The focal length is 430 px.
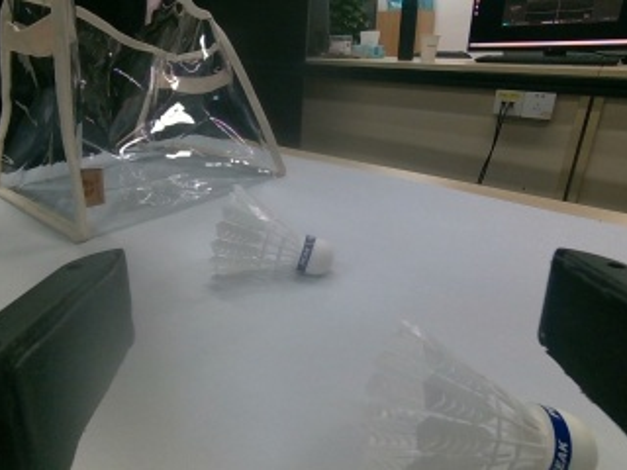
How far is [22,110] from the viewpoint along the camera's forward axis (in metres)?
0.395

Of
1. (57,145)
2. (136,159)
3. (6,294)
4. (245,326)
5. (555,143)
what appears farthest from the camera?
(555,143)

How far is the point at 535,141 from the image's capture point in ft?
3.924

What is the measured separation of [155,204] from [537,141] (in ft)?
3.717

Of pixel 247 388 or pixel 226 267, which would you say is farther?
pixel 226 267

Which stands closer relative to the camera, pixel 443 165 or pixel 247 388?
pixel 247 388

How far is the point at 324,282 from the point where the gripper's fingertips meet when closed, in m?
0.177

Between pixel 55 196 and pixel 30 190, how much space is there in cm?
5.9

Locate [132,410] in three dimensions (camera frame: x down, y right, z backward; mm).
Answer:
(78, -80, -185)

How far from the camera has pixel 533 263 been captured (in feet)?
1.041

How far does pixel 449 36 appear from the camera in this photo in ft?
5.954

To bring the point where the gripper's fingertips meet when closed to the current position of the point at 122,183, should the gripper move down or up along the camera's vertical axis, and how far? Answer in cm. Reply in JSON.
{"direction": "up", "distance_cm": 5.2}

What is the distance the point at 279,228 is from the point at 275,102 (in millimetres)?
908

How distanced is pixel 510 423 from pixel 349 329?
10.7 cm

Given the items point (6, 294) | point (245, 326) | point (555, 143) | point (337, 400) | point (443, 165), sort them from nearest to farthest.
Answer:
point (337, 400) → point (245, 326) → point (6, 294) → point (555, 143) → point (443, 165)

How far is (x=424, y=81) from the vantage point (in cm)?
132.8

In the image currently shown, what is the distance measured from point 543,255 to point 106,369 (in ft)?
1.085

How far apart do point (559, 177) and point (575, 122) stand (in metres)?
0.149

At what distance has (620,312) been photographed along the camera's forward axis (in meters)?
0.070

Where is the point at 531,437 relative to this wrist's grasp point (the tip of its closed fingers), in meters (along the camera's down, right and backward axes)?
(0.063, 0.070, -0.034)

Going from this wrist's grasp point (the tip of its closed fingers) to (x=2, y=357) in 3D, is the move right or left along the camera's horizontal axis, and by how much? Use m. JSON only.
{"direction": "left", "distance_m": 0.042}

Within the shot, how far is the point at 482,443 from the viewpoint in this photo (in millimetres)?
137

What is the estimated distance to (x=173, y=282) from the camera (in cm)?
28.4

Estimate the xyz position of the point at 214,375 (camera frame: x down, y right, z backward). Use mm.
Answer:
(69, -49, -206)

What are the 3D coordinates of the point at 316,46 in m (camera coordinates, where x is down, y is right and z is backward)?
(-0.749, 0.010, -1.685)

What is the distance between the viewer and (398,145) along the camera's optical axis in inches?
56.67

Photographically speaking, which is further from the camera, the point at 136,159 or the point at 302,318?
the point at 136,159
